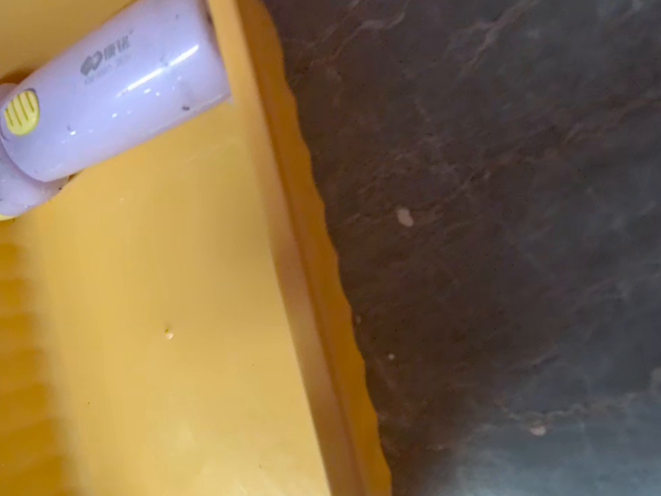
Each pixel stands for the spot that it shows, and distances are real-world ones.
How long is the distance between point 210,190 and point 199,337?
50mm

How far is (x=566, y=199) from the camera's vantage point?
14.5 centimetres

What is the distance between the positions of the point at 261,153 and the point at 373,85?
72mm

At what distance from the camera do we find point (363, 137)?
0.160m

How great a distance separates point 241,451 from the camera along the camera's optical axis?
0.166m

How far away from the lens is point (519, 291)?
14.8cm

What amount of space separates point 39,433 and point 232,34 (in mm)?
166

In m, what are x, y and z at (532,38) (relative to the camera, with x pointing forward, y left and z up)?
(0.148, -0.049, 0.050)

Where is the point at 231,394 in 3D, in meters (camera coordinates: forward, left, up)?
(0.168, 0.036, -0.049)

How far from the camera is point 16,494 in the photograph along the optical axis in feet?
0.516

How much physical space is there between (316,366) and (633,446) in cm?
9.5

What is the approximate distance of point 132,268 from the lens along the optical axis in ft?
0.588

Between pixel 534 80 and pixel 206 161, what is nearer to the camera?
pixel 534 80

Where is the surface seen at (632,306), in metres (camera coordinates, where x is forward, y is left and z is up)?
(0.141, -0.071, -0.014)

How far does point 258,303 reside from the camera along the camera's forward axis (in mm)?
165

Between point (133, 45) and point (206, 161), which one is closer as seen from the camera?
point (133, 45)

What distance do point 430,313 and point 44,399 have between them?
0.156 metres

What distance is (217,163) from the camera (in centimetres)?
16.9

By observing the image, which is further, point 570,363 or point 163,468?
point 163,468

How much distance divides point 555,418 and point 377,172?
0.080 metres

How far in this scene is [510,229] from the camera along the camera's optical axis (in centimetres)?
14.9
